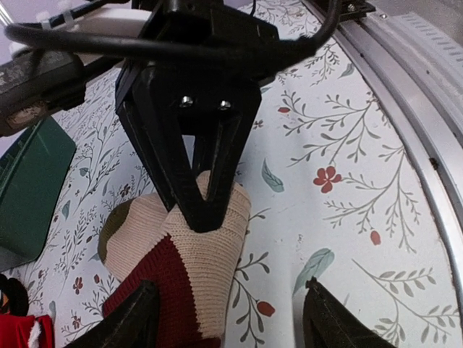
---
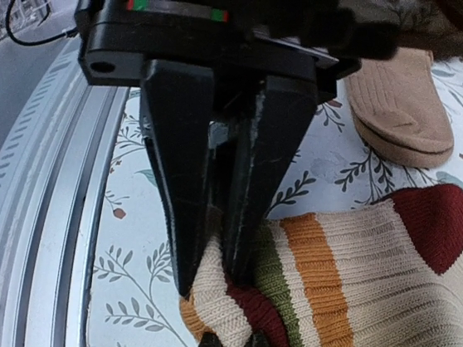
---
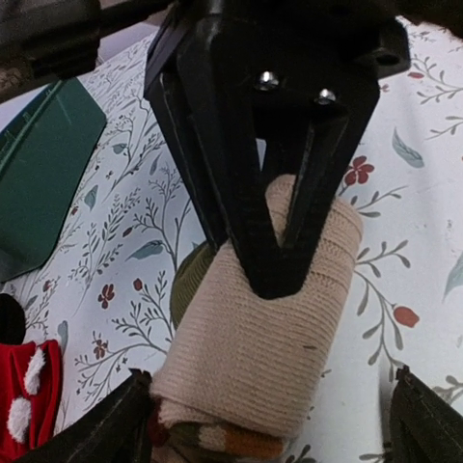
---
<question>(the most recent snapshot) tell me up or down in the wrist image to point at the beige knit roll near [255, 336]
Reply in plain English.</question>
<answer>Looks like up.</answer>
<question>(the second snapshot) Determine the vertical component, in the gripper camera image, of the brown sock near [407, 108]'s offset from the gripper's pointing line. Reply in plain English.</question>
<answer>Move 74 mm up.</answer>
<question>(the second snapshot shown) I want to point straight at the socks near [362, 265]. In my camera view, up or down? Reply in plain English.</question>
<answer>Up, in the image.</answer>
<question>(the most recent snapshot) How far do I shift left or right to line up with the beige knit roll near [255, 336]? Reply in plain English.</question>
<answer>For the beige knit roll near [255, 336]: 5 mm left.</answer>
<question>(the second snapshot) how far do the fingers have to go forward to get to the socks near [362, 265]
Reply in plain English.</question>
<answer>I'd say 23 mm.</answer>
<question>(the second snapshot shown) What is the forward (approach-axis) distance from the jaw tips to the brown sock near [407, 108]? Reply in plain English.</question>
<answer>108 mm forward.</answer>
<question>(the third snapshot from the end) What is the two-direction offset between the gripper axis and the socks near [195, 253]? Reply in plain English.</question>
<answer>Jog 16 mm left and 5 mm up.</answer>
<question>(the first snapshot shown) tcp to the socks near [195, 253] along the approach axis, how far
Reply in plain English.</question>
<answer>Close to 20 mm.</answer>
